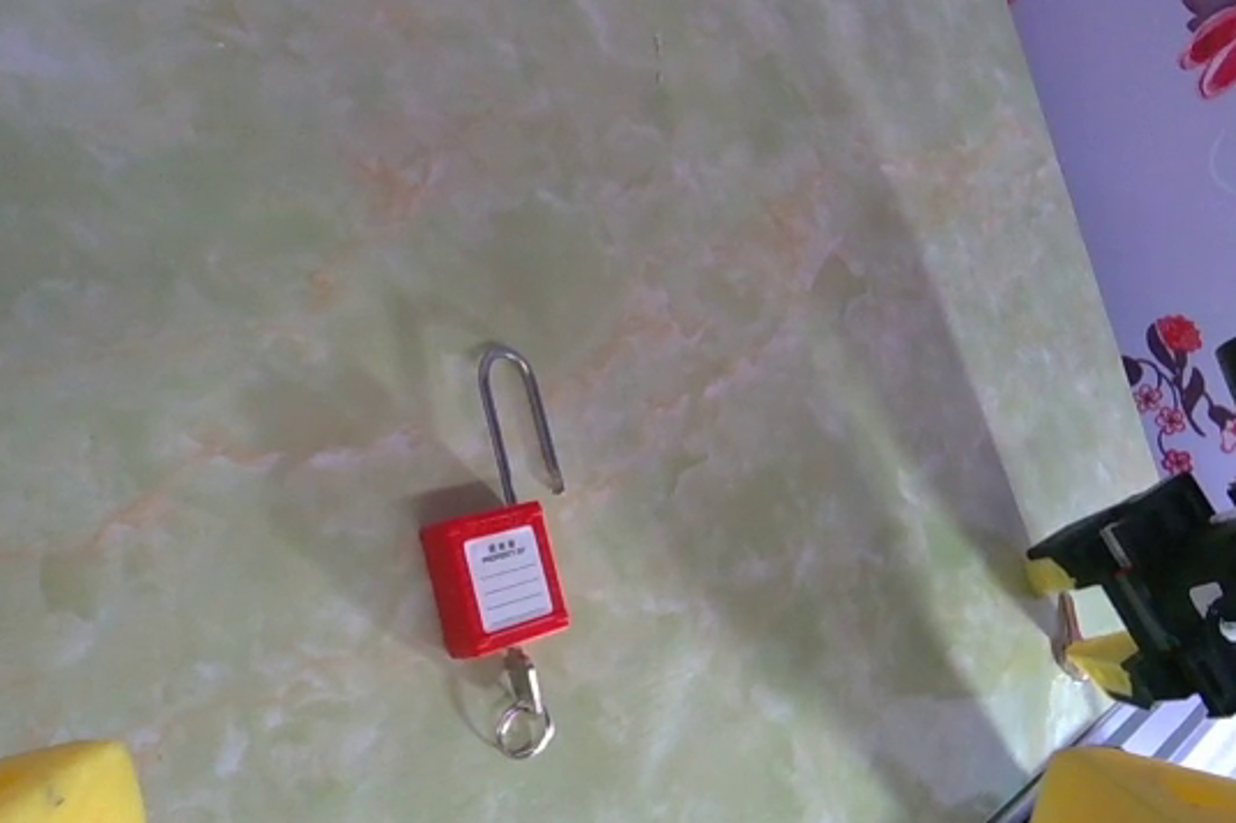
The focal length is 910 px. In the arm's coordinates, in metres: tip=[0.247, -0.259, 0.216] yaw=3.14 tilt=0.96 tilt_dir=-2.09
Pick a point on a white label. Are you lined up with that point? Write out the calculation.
White label: at (507, 565)
Where the gripper would land if lowered vertically: (179, 714)
Error right in the picture ≈ 0.093 m
Error up in the picture ≈ 0.049 m
Picture right, in the arm's axes = (cos(yaw), sin(yaw)) = (cos(3.14), sin(3.14)) = (-1.000, 0.002)
Picture up, in the arm's axes = (-sin(yaw), cos(yaw)) = (-0.002, -1.000)
Move = error right * picture right + error up * picture up = 0.093 * (-1.000, 0.002) + 0.049 * (-0.002, -1.000) = (-0.093, -0.049) m
Goal = tip + move = (0.247, -0.259) + (-0.093, -0.049) = (0.154, -0.308) m
Length of the move = sqrt((-0.093)^2 + (-0.049)^2) = 0.105 m
Lined up (within 0.02 m)? 0.105 >= 0.02, so no
